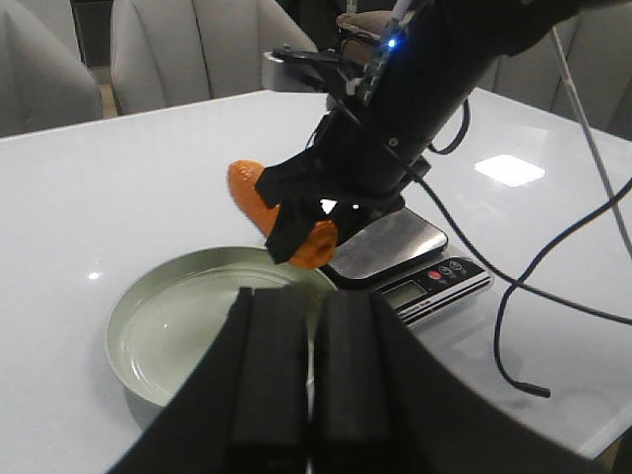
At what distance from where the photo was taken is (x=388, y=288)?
496mm

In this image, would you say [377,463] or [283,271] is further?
[283,271]

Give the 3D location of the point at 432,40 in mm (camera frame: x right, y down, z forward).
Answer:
(66, -111, 297)

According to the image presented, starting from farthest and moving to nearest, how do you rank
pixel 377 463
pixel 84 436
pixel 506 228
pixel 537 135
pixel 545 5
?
pixel 537 135
pixel 506 228
pixel 84 436
pixel 545 5
pixel 377 463

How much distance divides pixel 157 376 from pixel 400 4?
0.32 meters

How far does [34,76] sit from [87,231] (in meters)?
0.55

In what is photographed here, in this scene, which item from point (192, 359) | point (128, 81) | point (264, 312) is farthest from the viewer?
point (128, 81)

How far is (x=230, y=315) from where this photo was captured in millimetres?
105

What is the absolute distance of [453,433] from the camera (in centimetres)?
6.8

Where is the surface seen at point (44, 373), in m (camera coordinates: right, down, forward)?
(-0.214, 0.107, 0.430)

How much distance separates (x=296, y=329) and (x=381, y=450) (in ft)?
0.09

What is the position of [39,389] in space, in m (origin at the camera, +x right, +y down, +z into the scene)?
(-0.210, 0.116, 0.417)

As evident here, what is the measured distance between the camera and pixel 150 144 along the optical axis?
0.79 m

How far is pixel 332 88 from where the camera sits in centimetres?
35.0

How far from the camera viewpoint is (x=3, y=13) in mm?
967

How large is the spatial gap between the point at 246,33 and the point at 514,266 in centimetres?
90.2

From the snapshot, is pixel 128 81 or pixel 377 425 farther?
pixel 128 81

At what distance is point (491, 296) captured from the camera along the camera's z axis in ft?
1.73

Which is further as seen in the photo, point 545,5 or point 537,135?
point 537,135

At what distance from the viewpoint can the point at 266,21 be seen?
121.3 cm

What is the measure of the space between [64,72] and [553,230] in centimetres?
87.4

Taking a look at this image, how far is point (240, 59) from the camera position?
48.66 inches

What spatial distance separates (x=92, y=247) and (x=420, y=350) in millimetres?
549
